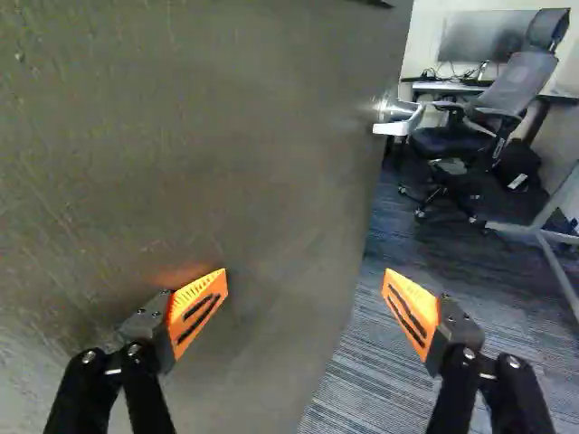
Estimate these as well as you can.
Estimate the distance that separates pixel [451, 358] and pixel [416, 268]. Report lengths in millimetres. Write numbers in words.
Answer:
one thousand four hundred eight millimetres
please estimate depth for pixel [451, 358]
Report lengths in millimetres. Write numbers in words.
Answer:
one hundred two millimetres
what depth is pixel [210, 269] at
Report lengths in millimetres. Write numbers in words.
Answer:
one hundred seventy-six millimetres
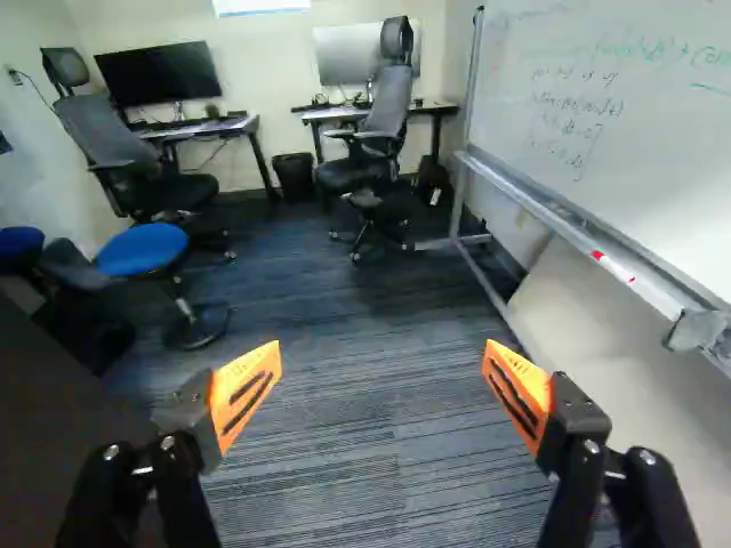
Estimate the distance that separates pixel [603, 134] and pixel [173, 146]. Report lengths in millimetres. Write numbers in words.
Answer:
two thousand three hundred eighty-one millimetres
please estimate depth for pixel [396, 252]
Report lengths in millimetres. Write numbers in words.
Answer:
one thousand nine hundred forty-three millimetres
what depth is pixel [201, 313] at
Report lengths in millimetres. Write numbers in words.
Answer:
one thousand four hundred forty-nine millimetres
